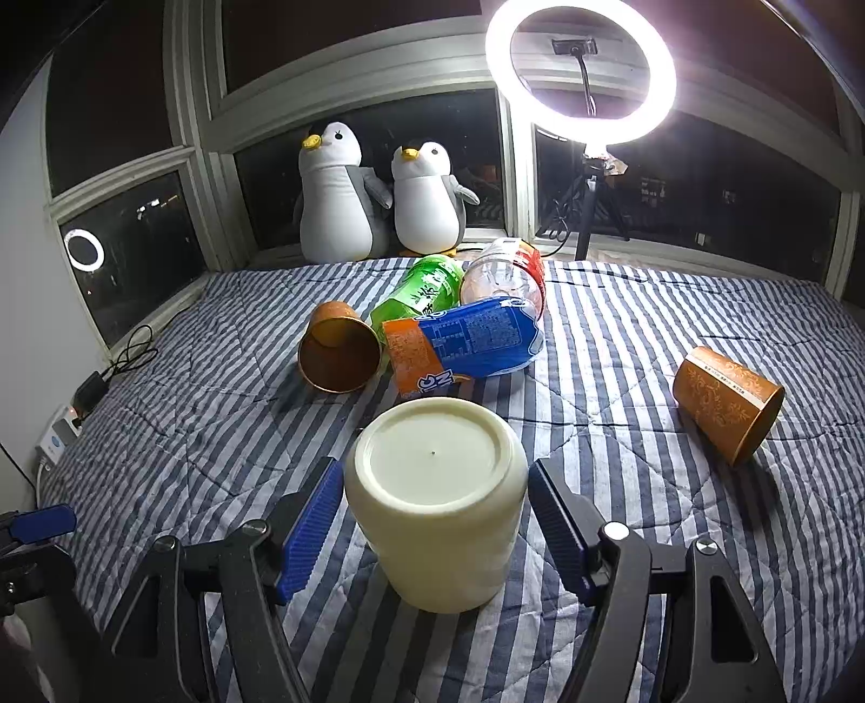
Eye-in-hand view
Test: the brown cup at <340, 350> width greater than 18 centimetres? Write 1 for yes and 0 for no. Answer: 0
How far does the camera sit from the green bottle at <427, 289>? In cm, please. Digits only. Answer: 31.8
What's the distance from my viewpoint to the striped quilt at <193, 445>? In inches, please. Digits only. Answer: 10.2
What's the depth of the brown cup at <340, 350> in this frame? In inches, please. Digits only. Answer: 12.0
